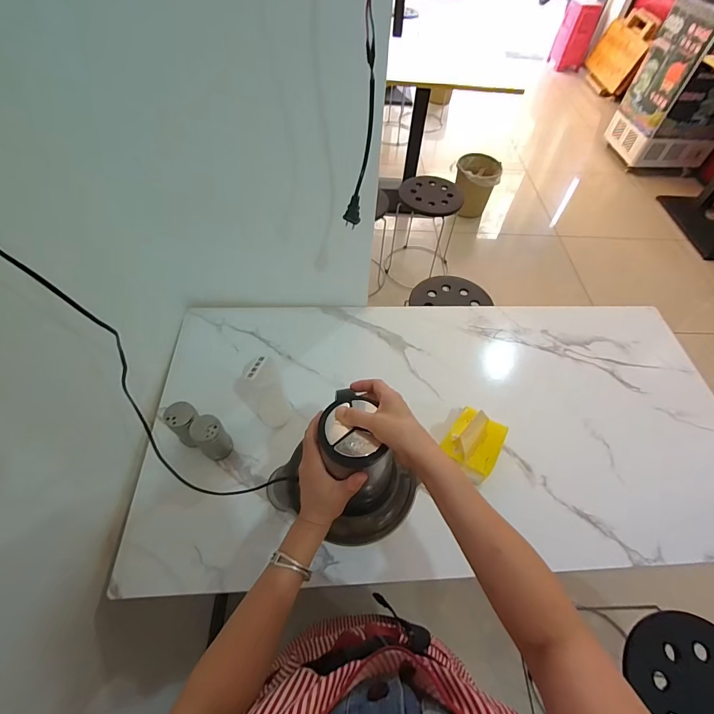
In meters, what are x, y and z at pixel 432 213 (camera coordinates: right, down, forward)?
(0.343, -0.639, 1.681)

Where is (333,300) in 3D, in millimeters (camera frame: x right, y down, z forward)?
(-52, -123, 833)

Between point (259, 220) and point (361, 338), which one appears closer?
point (259, 220)

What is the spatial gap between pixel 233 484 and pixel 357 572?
0.840 ft

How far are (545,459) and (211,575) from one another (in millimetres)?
624

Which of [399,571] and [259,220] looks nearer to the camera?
[399,571]

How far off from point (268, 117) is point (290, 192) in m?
0.117

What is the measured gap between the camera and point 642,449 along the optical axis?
70.3cm

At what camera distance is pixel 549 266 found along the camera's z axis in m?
2.075

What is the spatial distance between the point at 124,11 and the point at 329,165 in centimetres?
30.1

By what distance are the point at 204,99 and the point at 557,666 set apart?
29.53 inches

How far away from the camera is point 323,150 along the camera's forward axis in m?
0.623

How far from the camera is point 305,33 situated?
1.654 feet

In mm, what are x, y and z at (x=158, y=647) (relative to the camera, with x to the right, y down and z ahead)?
(-371, 545, 666)

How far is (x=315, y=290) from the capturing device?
0.812 metres

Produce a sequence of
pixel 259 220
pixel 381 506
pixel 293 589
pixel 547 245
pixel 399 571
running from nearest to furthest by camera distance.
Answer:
pixel 293 589
pixel 381 506
pixel 399 571
pixel 259 220
pixel 547 245

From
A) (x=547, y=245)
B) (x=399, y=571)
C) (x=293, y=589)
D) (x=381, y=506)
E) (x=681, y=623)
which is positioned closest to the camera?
(x=293, y=589)

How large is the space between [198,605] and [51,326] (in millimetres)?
609

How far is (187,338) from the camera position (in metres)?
0.814

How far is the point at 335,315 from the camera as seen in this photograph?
88.8 cm

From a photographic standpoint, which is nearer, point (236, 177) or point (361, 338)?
point (236, 177)

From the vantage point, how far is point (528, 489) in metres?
0.657

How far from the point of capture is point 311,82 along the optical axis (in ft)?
1.796
